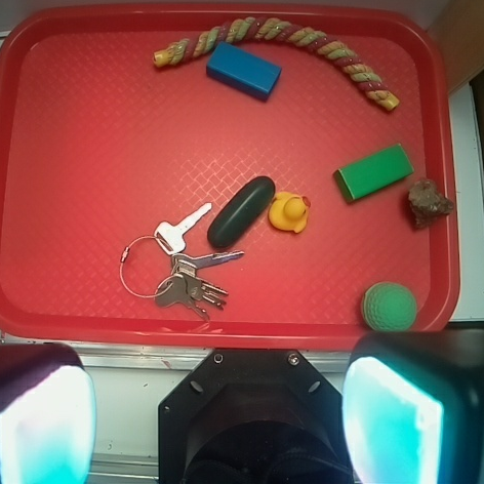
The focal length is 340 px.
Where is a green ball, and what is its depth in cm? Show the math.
Pixel: (389, 306)
Edges: (362, 307), (416, 307)
Span in pixels = 416 - 362 = 54 px
Physical span ≈ 4.1 cm
Distance from the camera = focal length · physical span / span in pixels = 340 · 4.1 / 54 = 25.8 cm
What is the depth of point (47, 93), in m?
0.306
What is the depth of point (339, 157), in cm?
29.6
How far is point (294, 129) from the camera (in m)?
0.300
